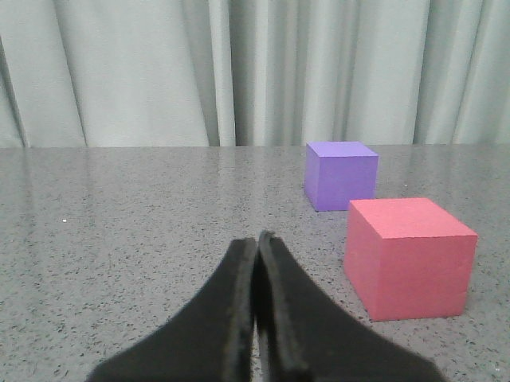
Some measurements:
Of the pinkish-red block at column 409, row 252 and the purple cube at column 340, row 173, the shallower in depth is the pinkish-red block.
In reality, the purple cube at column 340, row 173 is 0.077 m wide.
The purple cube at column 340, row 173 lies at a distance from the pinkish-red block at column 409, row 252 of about 0.166 m.
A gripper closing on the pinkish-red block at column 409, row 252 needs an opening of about 0.085 m.
